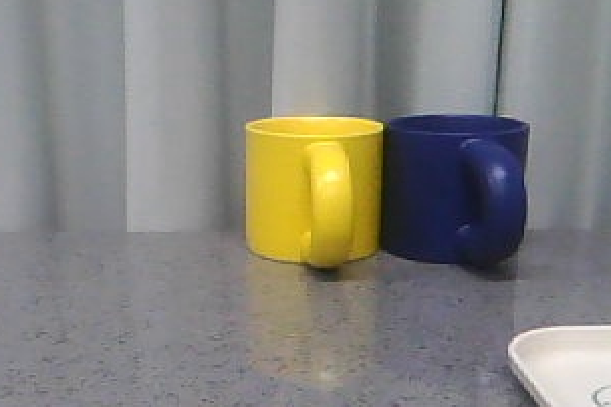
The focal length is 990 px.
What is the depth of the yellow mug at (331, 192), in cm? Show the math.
Actual size ≈ 8.4 cm
Opposite edges: (247, 192), (380, 192)
Size in pixels = 380 - 247 = 133 px
Depth = focal length * actual size / size in pixels = 990 * 8.4 / 133 = 62.5 cm
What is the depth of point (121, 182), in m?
0.718
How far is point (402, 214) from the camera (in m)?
0.624
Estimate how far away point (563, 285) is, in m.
0.567
